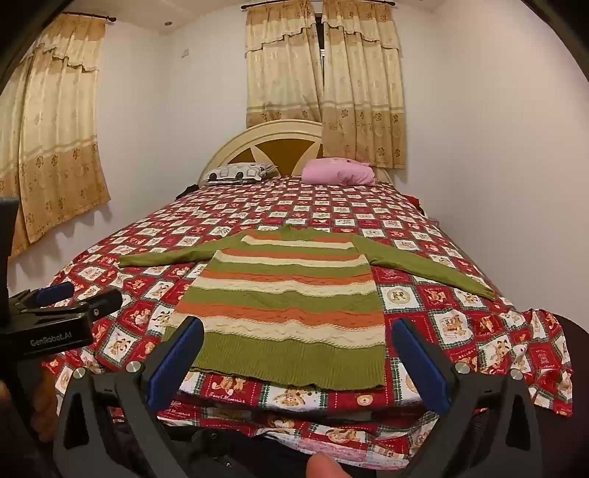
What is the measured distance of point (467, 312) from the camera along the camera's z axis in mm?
340

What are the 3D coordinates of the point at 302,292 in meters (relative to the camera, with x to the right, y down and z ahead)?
(0.011, 0.079, 0.436)

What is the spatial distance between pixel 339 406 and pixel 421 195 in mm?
2215

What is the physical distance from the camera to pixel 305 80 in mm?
1610

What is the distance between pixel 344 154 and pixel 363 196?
2.684 feet

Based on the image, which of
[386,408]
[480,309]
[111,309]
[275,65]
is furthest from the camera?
[275,65]

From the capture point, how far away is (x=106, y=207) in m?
1.402

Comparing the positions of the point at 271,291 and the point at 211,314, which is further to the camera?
the point at 271,291

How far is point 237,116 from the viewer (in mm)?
1857

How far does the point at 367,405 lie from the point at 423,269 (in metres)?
0.365

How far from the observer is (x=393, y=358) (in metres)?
0.290

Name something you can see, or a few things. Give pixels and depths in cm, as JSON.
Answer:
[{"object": "headboard", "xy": [276, 142], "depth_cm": 189.7}, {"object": "jumper", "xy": [287, 305], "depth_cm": 40.0}]

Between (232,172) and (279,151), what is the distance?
0.492m

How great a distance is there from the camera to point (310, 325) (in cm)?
35.4

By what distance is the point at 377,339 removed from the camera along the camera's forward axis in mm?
317

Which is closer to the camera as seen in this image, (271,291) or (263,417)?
(263,417)

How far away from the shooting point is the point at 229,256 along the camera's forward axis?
581mm

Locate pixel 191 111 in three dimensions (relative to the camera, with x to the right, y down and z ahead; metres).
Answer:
(-1.119, -1.493, 1.847)
